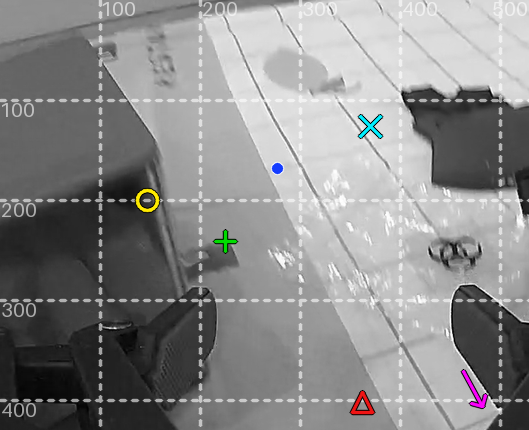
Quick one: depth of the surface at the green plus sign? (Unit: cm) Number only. 30.1
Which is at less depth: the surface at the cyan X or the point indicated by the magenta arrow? point indicated by the magenta arrow
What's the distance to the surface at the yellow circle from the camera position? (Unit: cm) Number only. 16.8
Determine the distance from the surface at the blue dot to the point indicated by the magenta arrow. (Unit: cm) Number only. 18.6
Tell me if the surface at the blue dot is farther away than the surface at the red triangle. yes
